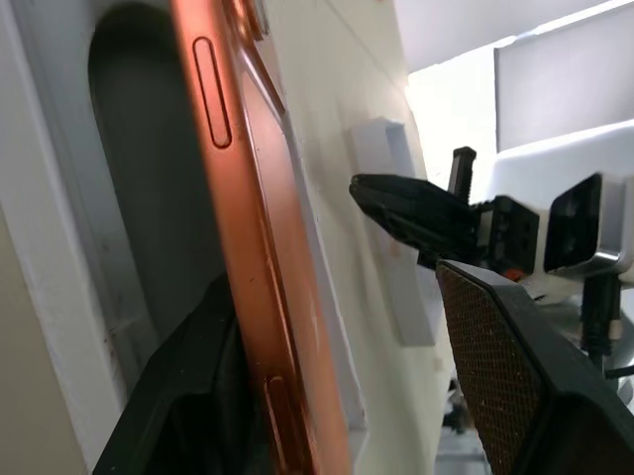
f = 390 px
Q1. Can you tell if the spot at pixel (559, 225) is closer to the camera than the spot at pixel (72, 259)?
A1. no

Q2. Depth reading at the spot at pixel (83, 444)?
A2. 7.3 centimetres

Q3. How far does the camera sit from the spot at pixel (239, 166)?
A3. 6.1 centimetres

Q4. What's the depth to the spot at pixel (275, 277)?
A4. 6.3 centimetres

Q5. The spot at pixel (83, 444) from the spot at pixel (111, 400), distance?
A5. 0.9 centimetres

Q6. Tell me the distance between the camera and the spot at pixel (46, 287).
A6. 7.1 centimetres

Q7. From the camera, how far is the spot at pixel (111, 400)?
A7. 7.5 centimetres

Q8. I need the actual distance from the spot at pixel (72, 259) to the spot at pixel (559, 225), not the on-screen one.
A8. 20.5 centimetres

